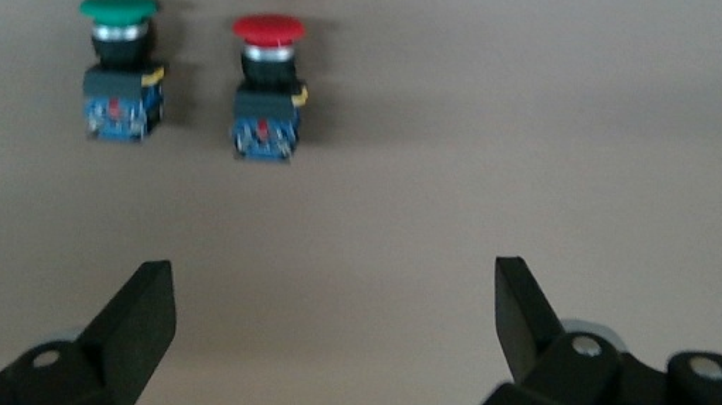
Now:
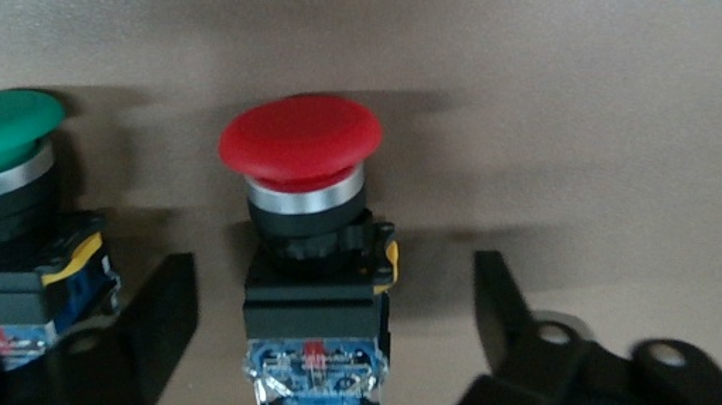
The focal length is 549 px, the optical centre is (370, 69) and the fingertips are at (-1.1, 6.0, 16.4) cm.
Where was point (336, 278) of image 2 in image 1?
[276, 92]
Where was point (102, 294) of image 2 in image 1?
[158, 102]
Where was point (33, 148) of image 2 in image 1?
[140, 22]
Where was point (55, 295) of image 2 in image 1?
[144, 92]
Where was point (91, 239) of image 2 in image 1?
[160, 69]
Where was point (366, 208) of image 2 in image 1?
[293, 68]
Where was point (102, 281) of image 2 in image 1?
[158, 97]
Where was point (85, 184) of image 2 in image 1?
[155, 48]
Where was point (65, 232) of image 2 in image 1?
[148, 66]
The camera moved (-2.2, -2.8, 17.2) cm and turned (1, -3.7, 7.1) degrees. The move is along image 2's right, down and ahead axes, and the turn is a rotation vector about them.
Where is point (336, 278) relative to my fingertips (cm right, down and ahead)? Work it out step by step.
In image 1: (276, 92)
Lens distortion: small
Corrected for the turn = (276, 92) rotated by (-1, 3.7, -7.1) degrees = (316, 111)
Shift in y = 111 − 278 = -167 px
Pixels from centre = 111 − 69 = 42 px
Depth = (focal length × move down − pixels from centre × move ahead) ÷ shift = (549 × (-2.8) − 42 × 17.2) ÷ (-167) = (-1537.2 − 722.4) ÷ (-167) = -2259.6 ÷ (-167) = 13.5 cm
Right of the camera = (x − centre x) × depth ÷ focal length = (336 − 370) × 13.5 ÷ 549 = -0.8 cm
Down from the camera = (y − centre y) × depth ÷ focal length = (278 − 69) × 13.5 ÷ 549 = 5.1 cm
From the fingertips = (right, down, depth) − fingertips = (-0.8, 5.1, 13.5) − (-1.1, 6.0, 16.4) = (0.3, -0.9, -2.9) cm
Would the fingertips close on that exact spot? maybe
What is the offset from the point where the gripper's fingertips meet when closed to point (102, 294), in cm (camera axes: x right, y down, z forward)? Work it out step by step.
In image 1: (158, 102)
Lens distortion: small
Corrected for the turn = (158, 102) rotated by (-1, 3.7, -7.1) degrees = (204, 134)
Shift in y = 134 − 294 = -160 px
Pixels from centre = 134 − 69 = 65 px
Depth = (focal length × move down − pixels from centre × move ahead) ÷ shift = (549 × (-2.8) − 65 × 17.2) ÷ (-160) = (-1537.2 − 1118) ÷ (-160) = -2655.2 ÷ (-160) = 16.6 cm
Right of the camera = (x − centre x) × depth ÷ focal length = (102 − 370) × 16.6 ÷ 549 = -8.1 cm
Down from the camera = (y − centre y) × depth ÷ focal length = (294 − 69) × 16.6 ÷ 549 = 6.8 cm
From the fingertips = (right, down, depth) − fingertips = (-8.1, 6.8, 16.6) − (-1.1, 6.0, 16.4) = (-7.0, 0.8, 0.2) cm
Would the fingertips close on that exact spot? no
